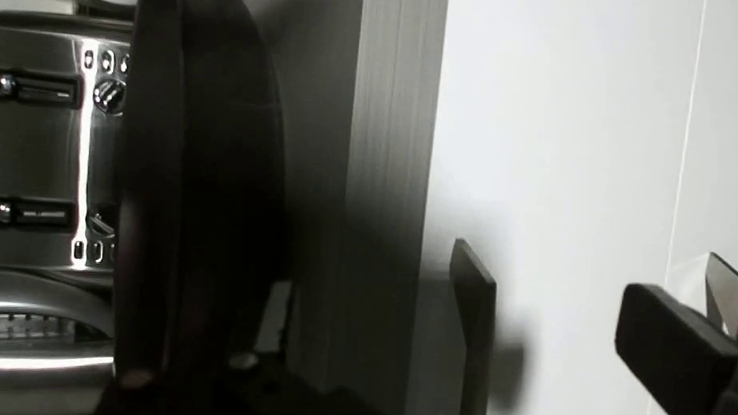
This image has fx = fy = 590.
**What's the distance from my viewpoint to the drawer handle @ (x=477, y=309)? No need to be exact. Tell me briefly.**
The drawer handle @ (x=477, y=309) lies at roughly 27 cm from the camera.

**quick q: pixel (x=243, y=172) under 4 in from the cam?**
no

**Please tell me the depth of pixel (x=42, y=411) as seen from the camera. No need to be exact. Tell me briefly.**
From the viewpoint of this photo, pixel (x=42, y=411) is 56 cm away.

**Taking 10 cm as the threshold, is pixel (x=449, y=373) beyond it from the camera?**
yes

